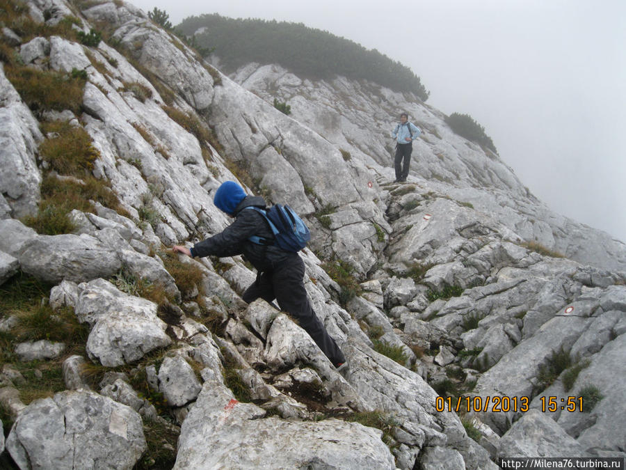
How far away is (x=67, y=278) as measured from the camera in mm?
5539

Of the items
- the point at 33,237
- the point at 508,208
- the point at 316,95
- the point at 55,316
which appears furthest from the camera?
the point at 316,95

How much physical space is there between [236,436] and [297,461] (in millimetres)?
721

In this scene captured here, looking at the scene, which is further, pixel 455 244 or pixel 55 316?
pixel 455 244

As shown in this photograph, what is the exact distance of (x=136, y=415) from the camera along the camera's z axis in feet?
13.3

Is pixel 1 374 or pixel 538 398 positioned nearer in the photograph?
pixel 1 374

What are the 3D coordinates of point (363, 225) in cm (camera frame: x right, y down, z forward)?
(247, -48, 1803)

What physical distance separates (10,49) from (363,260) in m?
14.1

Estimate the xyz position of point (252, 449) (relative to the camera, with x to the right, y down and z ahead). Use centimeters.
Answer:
(-62, 220, 378)

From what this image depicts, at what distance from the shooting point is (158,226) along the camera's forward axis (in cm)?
856

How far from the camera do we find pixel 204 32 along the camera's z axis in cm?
4284

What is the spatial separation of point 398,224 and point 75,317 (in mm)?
16800

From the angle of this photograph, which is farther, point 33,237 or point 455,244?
point 455,244

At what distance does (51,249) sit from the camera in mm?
5488

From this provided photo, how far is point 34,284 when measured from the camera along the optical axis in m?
5.37

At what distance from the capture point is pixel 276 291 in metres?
7.03

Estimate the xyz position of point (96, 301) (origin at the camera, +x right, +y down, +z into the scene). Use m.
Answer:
(-2.99, 0.92, 5.09)

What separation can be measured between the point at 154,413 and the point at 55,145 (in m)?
6.63

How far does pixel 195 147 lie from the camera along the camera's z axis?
14.3 m

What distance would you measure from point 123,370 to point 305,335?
2.85m

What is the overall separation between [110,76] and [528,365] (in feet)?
55.8

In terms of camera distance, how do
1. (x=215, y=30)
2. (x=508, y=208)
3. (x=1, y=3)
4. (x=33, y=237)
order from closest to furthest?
(x=33, y=237) → (x=1, y=3) → (x=508, y=208) → (x=215, y=30)

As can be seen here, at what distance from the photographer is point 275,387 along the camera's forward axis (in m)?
5.36
